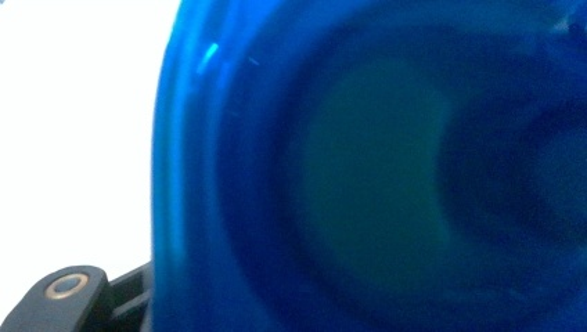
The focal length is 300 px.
**Question:** What's the range from the camera to the point at (89, 137) in mm? Roughly is fine.
**Answer:** 238

**Question:** Range to the point at (137, 134) in mm? Roughly is fine.
**Answer:** 235

**Question:** Work out how far the point at (111, 69) is from the camera's viewpoint. Measure in mm. Roughly is fine.
**Answer:** 243

